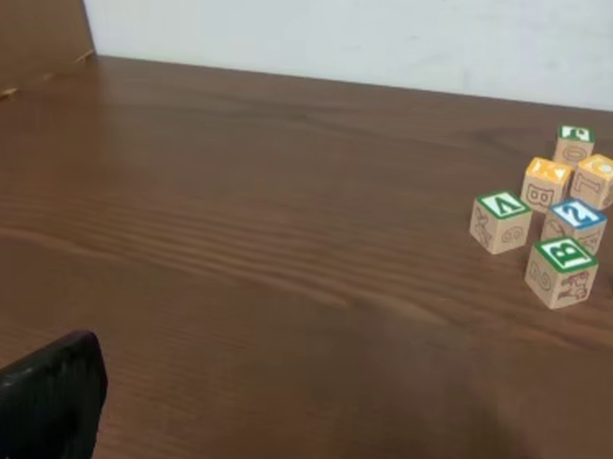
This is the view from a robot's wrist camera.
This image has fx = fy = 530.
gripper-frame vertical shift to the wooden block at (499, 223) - 11.5 centimeters down
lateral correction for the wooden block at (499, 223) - right
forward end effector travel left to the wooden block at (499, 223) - 23.6 centimeters
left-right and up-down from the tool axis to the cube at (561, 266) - 11.9 centimeters right, 11.7 centimeters down
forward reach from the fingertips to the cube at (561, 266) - 19.1 centimeters
